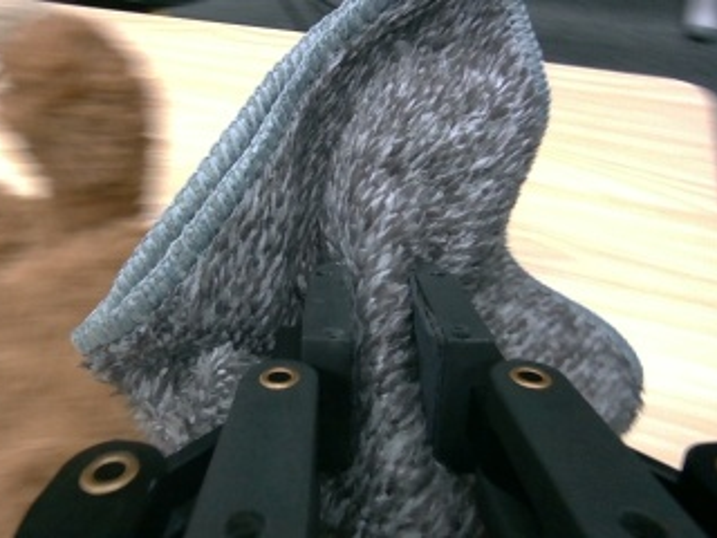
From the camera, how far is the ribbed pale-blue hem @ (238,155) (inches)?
3.7 inches
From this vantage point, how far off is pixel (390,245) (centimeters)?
10.7 centimeters
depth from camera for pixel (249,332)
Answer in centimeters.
10.1 centimeters
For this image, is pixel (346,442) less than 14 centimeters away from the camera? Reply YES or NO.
YES
